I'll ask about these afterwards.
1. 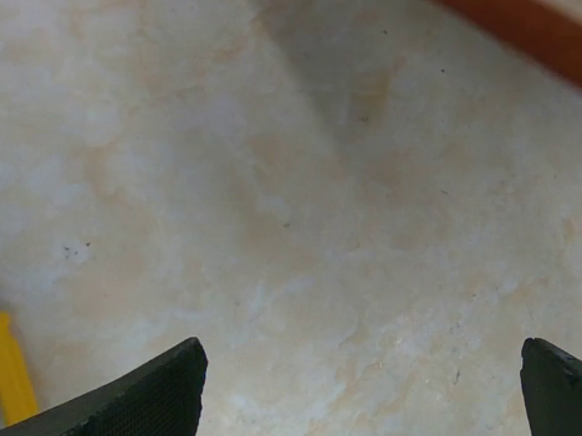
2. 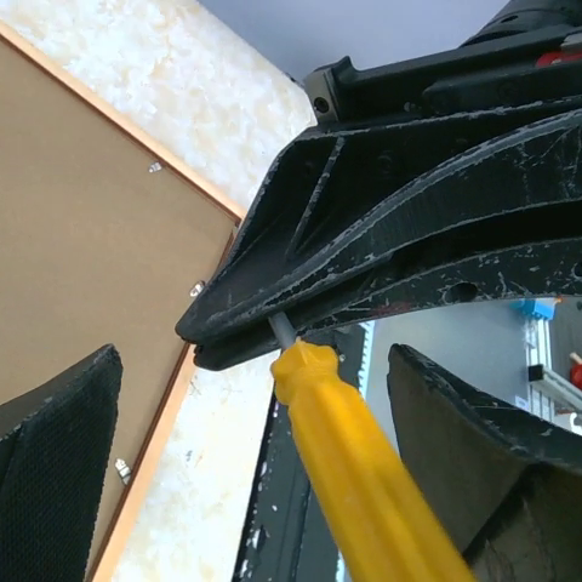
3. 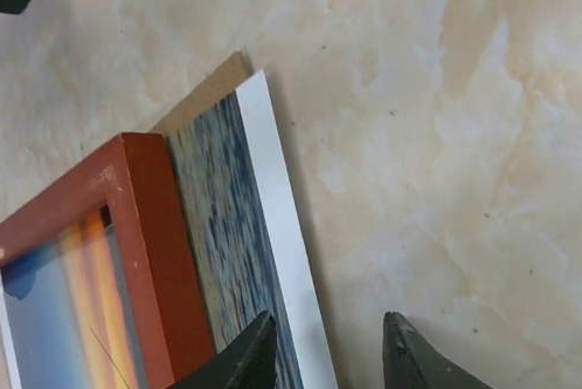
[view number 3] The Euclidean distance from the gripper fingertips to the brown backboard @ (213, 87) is 4.2 in.
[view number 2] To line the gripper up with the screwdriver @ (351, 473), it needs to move 0.7 in right.
